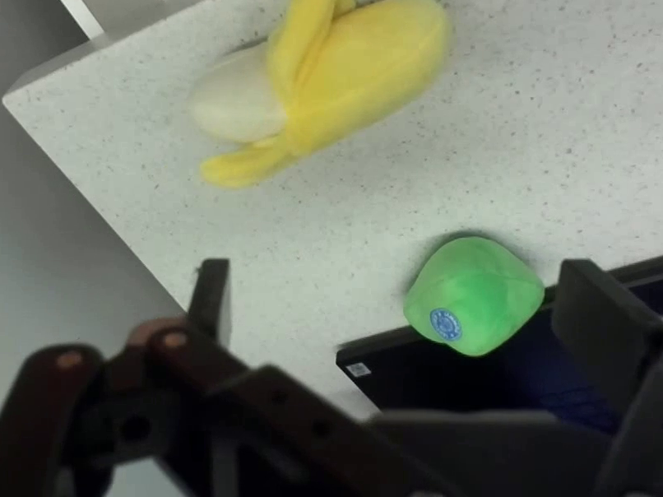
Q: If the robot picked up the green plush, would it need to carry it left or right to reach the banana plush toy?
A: left
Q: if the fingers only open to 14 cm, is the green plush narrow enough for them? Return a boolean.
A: True
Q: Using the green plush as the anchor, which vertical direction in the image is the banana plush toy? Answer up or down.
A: up
